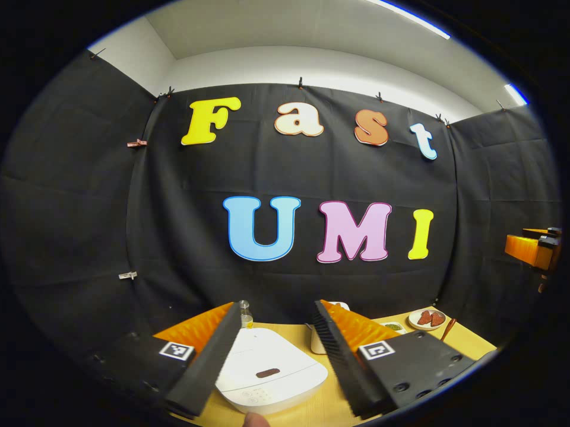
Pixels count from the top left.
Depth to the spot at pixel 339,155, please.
83.2 cm.
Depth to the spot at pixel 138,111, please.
65.8 cm.
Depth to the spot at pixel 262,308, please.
77.7 cm.
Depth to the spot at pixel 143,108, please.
69.0 cm.
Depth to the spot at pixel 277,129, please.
82.6 cm.
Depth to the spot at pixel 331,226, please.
81.1 cm.
